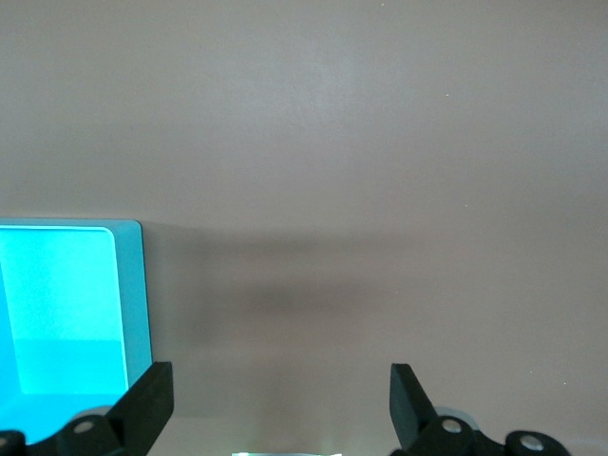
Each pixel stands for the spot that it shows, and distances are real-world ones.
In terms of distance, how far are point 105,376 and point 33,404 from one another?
0.114m

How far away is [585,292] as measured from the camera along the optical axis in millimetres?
591

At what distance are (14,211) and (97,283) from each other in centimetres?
16.1

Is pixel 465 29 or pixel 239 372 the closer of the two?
pixel 465 29

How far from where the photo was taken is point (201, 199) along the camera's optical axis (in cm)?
55.1

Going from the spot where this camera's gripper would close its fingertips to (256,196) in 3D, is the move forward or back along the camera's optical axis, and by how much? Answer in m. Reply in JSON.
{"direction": "forward", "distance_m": 0.387}

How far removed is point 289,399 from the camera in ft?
2.063

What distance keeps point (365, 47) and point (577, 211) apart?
0.406 m

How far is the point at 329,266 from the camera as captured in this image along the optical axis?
22.70 inches

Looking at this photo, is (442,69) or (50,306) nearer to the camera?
(442,69)

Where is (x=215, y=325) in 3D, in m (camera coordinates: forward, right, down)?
(0.596, -0.149, 0.151)

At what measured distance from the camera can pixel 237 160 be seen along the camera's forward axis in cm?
53.9

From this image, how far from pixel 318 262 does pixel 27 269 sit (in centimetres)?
45.0

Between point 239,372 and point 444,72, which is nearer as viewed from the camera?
point 444,72

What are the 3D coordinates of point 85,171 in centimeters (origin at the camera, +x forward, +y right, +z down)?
(53.9, -32.8, -9.0)

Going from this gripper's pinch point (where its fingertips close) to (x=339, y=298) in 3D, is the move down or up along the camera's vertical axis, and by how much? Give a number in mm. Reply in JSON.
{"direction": "down", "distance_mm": 44}

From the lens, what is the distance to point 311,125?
529 millimetres

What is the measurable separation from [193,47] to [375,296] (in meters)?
0.455

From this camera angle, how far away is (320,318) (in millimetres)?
596

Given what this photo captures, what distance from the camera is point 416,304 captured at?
23.31 inches

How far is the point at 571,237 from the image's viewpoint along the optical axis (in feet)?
1.872

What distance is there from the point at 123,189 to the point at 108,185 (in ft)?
0.070

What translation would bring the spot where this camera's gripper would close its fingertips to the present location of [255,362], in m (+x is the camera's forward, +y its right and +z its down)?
(0.448, -0.076, 0.155)

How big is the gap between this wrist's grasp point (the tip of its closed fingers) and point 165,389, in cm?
5.0

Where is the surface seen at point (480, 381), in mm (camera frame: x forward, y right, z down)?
(625, 296, 256)
